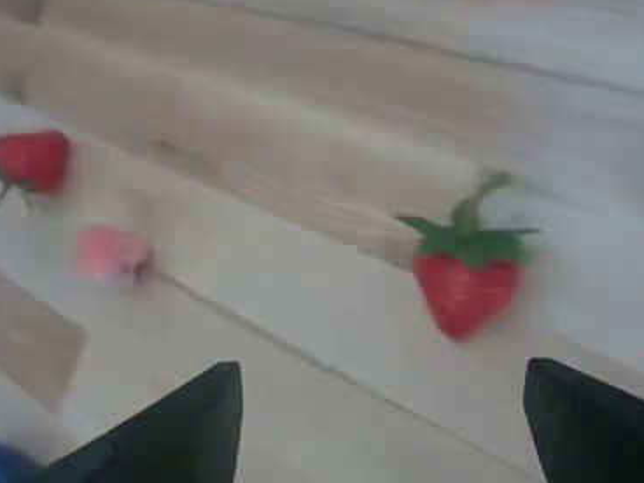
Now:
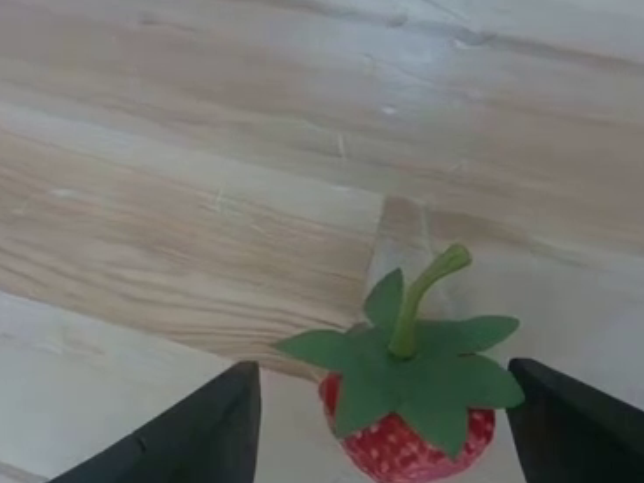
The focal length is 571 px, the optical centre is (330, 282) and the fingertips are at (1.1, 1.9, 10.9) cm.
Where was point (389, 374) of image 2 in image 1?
[458, 247]
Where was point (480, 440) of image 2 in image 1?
[505, 286]
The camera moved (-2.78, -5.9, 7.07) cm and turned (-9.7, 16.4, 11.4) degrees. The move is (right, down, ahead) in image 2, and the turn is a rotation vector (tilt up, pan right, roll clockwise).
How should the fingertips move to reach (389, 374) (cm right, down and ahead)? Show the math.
Same point in image 1: (458, 247)
Lens distortion: small
With the camera's turn undone = (458, 247) rotated by (9.7, -16.4, -11.4) degrees = (275, 141)
Shift in y = 141 − 374 = -233 px
Pixels from centre = 141 − 282 = -141 px
Depth = (focal length × move down − pixels from centre × move ahead) / shift = (571 × (-5.9) − (-141) × 7.07) / (-233) = (-3368.9 − (-996.87)) / (-233) = -2372.03 / (-233) = 10.2 cm
Right of the camera = (x − centre x) × depth / focal length = (389 − 330) × 10.2 / 571 = 1.1 cm
Down from the camera = (y − centre y) × depth / focal length = (374 − 282) × 10.2 / 571 = 1.6 cm
From the fingertips = (right, down, depth) − fingertips = (1.1, 1.6, 10.2) − (1.1, 1.9, 10.9) = (0.0, -0.3, -0.7) cm
If I closed now, would that point be between the fingertips? yes
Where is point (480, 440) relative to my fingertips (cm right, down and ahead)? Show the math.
Same point in image 1: (505, 286)
Lens distortion: small
With the camera's turn undone = (505, 286) rotated by (9.7, -16.4, -11.4) degrees = (326, 172)
Shift in y = 172 − 440 = -268 px
Pixels from centre = 172 − 282 = -110 px
Depth = (focal length × move down − pixels from centre × move ahead) / shift = (571 × (-5.9) − (-110) × 7.07) / (-268) = (-3368.9 − (-777.7)) / (-268) = -2591.2 / (-268) = 9.7 cm
Right of the camera = (x − centre x) × depth / focal length = (480 − 330) × 9.7 / 571 = 2.5 cm
Down from the camera = (y − centre y) × depth / focal length = (440 − 282) × 9.7 / 571 = 2.7 cm
From the fingertips = (right, down, depth) − fingertips = (2.5, 2.7, 9.7) − (1.1, 1.9, 10.9) = (1.4, 0.8, -1.2) cm
If I closed now, would that point be between the fingertips? yes
